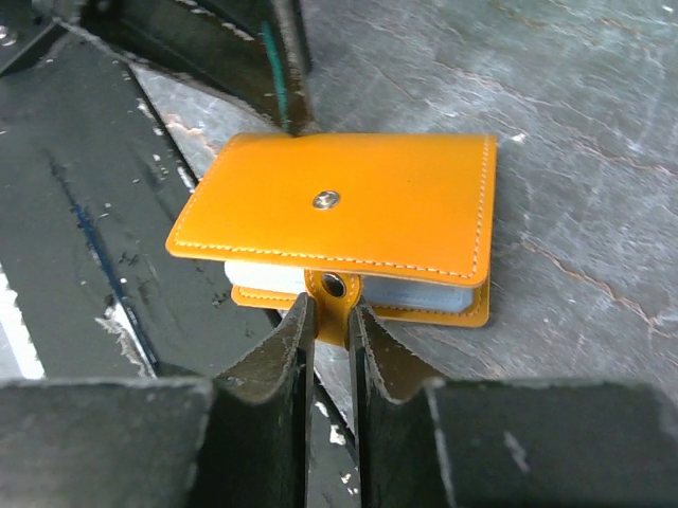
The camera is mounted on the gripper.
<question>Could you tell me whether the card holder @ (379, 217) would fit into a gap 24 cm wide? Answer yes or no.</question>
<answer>yes</answer>
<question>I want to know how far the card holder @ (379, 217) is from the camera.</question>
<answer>around 12.8 cm</answer>
